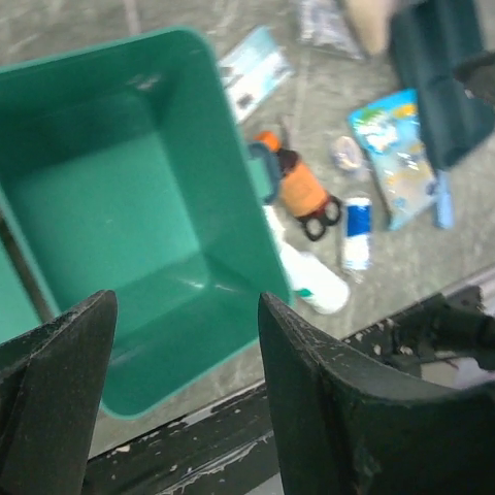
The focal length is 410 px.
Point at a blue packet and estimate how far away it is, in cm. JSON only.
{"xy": [385, 126], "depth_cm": 48.4}
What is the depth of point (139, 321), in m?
0.38
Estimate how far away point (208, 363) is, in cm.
27.9
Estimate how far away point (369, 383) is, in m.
0.07
